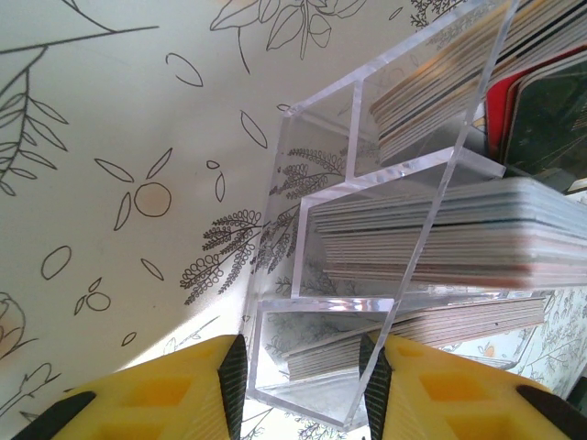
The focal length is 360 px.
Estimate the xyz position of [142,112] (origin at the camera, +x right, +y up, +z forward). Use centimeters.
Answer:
(-3.7, 2.6, 8.6)

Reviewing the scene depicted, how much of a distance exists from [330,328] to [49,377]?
6.9 centimetres

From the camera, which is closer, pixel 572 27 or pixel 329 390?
pixel 572 27

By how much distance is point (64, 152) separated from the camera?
0.08 meters

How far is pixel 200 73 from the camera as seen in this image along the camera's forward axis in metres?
0.09

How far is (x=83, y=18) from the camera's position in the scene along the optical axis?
0.08 meters

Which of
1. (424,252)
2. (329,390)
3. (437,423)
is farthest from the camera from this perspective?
(329,390)

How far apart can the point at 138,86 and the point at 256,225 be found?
0.164 ft

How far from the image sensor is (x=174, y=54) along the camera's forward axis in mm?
88

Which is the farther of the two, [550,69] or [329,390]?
[329,390]

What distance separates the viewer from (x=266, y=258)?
11.5cm

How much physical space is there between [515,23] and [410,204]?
0.04 meters

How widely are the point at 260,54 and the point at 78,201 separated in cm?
6.2

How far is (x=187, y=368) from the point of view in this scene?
7.1cm

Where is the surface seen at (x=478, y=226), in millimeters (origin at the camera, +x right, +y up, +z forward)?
(35, -1, 68)

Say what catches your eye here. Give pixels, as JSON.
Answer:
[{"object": "clear stepped rack", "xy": [321, 174]}]

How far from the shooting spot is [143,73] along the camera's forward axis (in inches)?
3.34

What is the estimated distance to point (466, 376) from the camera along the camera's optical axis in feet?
0.22
